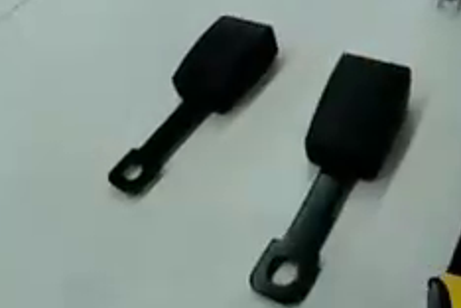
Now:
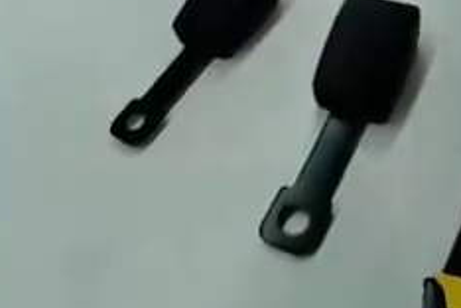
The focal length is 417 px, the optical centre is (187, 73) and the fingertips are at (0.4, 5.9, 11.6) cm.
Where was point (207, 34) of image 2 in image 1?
[205, 89]
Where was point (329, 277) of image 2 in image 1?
out of view
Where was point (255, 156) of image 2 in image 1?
[246, 209]
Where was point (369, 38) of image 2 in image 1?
[361, 98]
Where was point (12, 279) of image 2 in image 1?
[6, 307]
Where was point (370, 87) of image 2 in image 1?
[360, 145]
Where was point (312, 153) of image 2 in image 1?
[302, 207]
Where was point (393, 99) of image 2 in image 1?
[382, 156]
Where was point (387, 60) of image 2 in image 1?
[377, 119]
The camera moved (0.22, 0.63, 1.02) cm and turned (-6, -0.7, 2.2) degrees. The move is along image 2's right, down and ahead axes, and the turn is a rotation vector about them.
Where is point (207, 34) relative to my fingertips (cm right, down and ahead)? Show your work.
Same point in image 1: (205, 89)
Lens distortion: too large to triangulate
Depth by eye ≈ 26.8 cm
Right of the camera = (x - centre x) * depth / focal length = (207 - 187) * 26.8 / 417 = 1.3 cm
Down from the camera = (y - centre y) * depth / focal length = (34 - 73) * 26.8 / 417 = -2.5 cm
From the fingertips = (right, down, depth) - fingertips = (1.3, -2.5, 26.8) - (0.4, 5.9, 11.6) = (0.9, -8.4, 15.2) cm
Would the fingertips close on that exact spot? no
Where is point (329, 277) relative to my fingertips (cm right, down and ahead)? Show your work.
Same point in image 1: out of view, so can't triangulate
Depth by eye ≈ 16.9 cm
Right of the camera ≈ 6.6 cm
Down from the camera ≈ 9.4 cm
From the fingertips = (right, down, depth) - fingertips = (6.6, 9.4, 16.9) - (0.4, 5.9, 11.6) = (6.2, 3.5, 5.3) cm
Would the fingertips close on that exact spot? no
